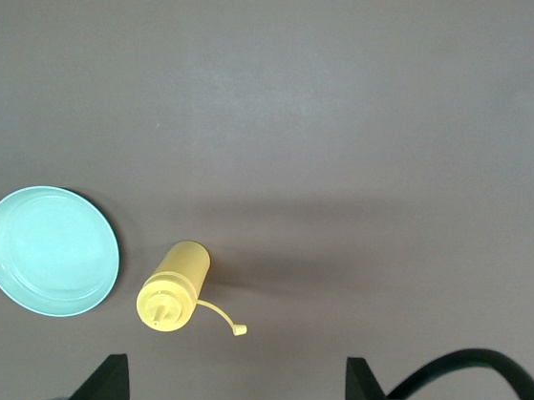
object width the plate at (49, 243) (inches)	7.8
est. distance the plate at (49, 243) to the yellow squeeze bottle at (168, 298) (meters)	0.278
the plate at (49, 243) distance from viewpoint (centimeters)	55.4
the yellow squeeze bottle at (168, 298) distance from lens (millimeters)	396
